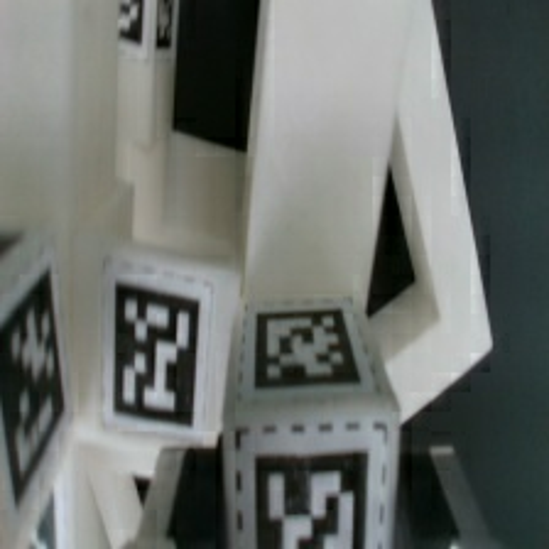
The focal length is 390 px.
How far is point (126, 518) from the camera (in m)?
0.118
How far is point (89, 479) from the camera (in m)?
0.112
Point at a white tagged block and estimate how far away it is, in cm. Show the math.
Pixel: (312, 437)
Edge pixels: (226, 424), (398, 424)
Apparent span = 398 - 226 = 172 px
Real span ~ 3.0 cm
Distance = focal length * real span / apparent span = 390 * 3.0 / 172 = 6.8 cm
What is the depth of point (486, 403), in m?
0.221
